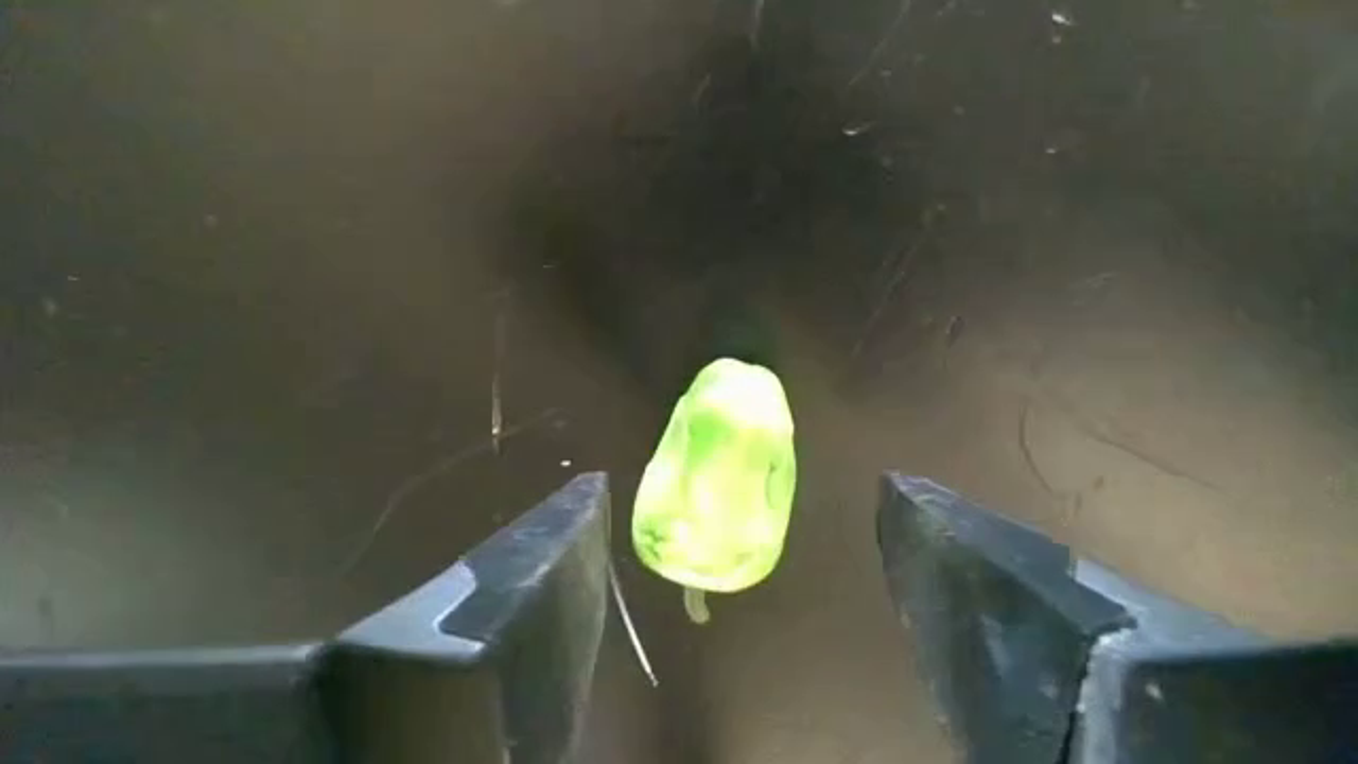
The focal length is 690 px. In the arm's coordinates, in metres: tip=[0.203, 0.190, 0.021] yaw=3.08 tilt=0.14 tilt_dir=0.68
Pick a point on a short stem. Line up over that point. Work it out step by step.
Short stem: at (697, 605)
Spot straight below the gripper: (761, 455)
Offset right in the picture ≈ -0.012 m
Offset up in the picture ≈ -0.051 m
Picture right, in the arm's axes = (cos(yaw), sin(yaw)) = (cos(3.08), sin(3.08)) = (-0.998, 0.062)
Picture up, in the arm's axes = (-sin(yaw), cos(yaw)) = (-0.062, -0.998)
Move = offset right × picture right + offset up × picture up = -0.012 × (-0.998, 0.062) + (-0.051) × (-0.062, -0.998) = (0.015, 0.050) m
Goal = tip + move = (0.203, 0.190) + (0.015, 0.050) = (0.218, 0.240) m
Length of the move = √(0.015² + 0.050²) = 0.052 m
Already lined up (within 0.02 m)? 0.052 ≥ 0.02, so no
